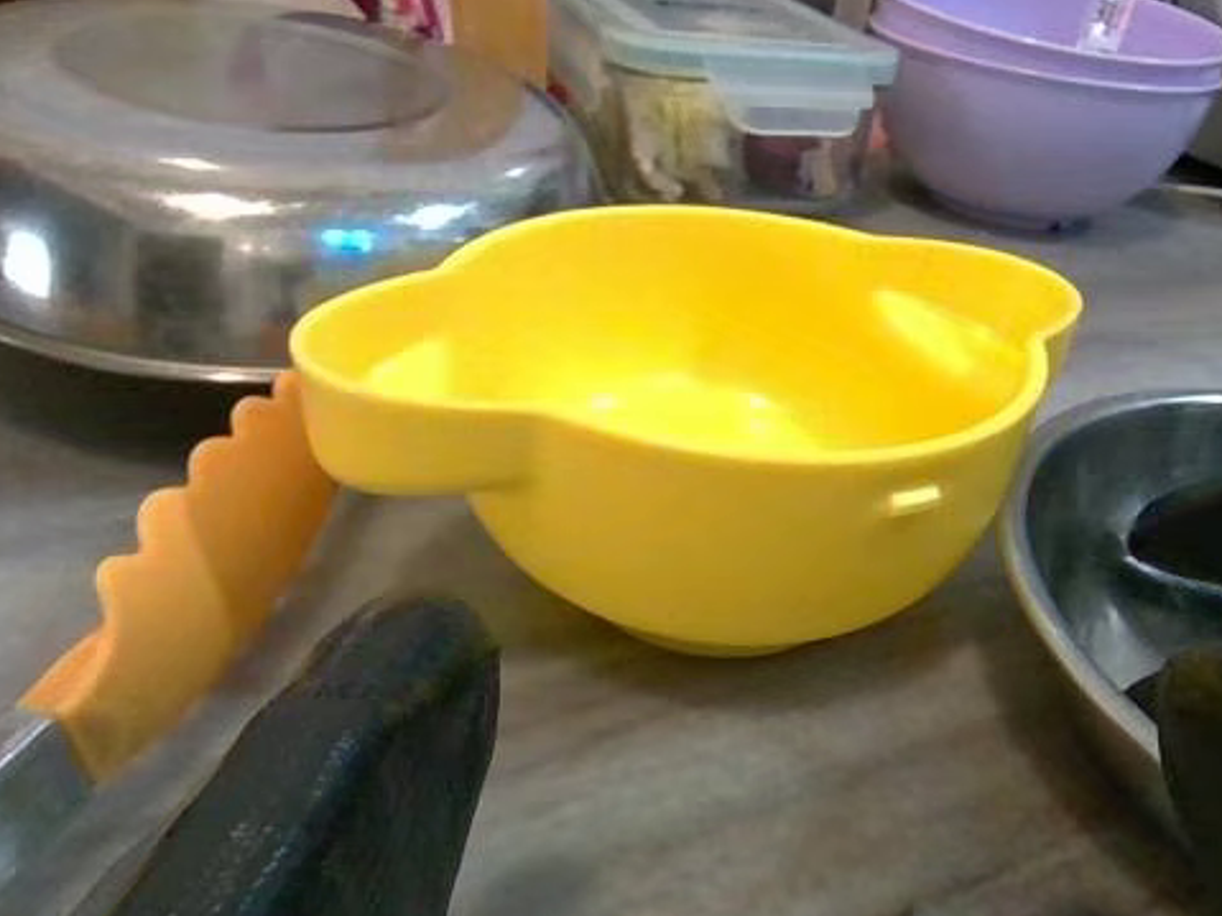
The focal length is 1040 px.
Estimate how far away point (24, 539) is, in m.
0.17
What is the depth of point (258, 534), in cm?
16.1
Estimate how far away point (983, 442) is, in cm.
15.3
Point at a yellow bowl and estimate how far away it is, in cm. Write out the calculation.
Position in the image: (718, 488)
Opposite edges: (298, 363), (1008, 476)
Size in the image = √((1008 − 298)² + (476 − 363)²) = 719 px
Actual size ≈ 10.7 cm
Depth = focal length × actual size ÷ size in the image = 1040 × 10.7 ÷ 719 = 15.5 cm
